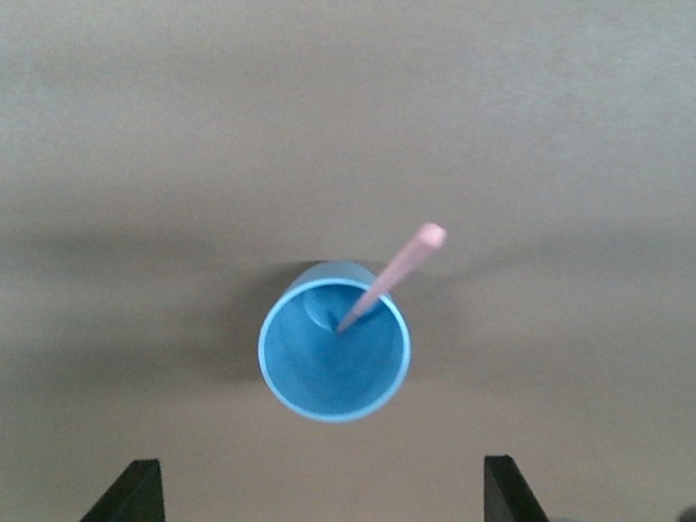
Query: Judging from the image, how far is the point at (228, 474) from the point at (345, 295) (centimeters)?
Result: 16.7 cm
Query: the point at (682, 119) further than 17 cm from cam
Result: yes
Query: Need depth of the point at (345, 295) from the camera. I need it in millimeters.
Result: 381 mm
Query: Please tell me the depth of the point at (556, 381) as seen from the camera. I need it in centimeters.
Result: 39.3 cm
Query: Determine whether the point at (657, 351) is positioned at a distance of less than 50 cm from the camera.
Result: yes
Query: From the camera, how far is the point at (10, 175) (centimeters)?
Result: 36.7 cm
